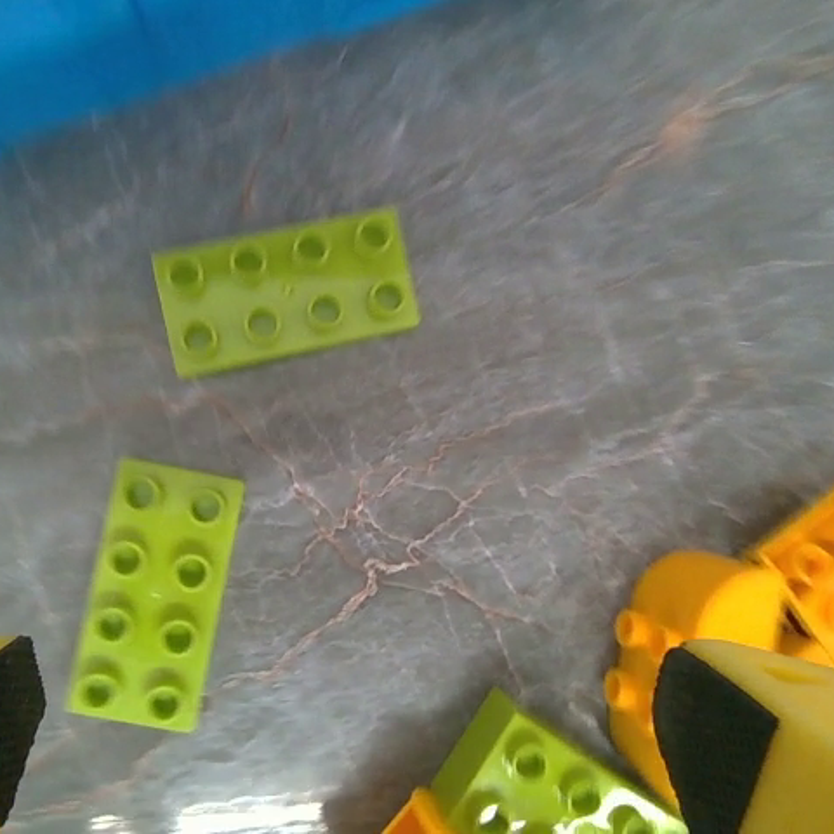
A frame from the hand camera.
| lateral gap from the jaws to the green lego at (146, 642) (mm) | left by 50 |
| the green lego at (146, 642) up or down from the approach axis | down |
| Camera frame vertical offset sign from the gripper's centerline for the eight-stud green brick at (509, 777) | down |
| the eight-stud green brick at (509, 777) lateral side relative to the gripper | right |
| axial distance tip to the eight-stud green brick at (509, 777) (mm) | 41 |
